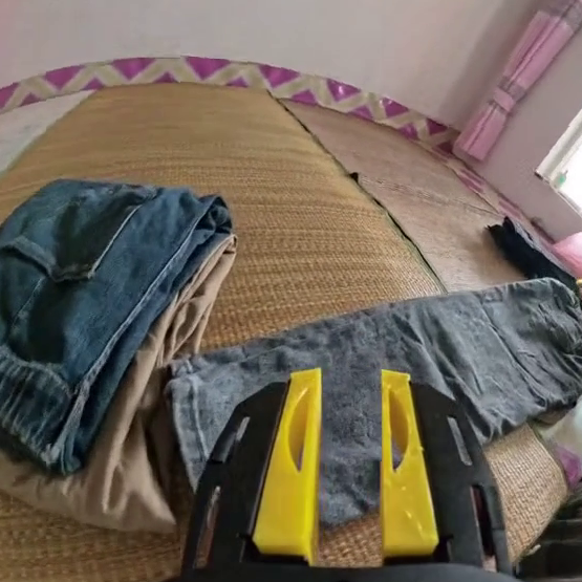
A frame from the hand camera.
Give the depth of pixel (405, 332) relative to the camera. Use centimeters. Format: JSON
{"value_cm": 43.4}
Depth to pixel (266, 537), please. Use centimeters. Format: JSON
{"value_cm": 5.3}
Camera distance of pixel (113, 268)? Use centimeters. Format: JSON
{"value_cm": 28.5}
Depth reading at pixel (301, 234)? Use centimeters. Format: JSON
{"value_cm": 59.2}
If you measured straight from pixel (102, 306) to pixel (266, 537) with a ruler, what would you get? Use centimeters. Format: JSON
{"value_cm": 27.2}
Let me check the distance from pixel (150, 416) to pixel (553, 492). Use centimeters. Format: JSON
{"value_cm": 60.5}
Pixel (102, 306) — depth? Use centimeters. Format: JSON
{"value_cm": 25.7}
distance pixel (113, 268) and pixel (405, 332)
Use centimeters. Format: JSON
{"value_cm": 40.1}
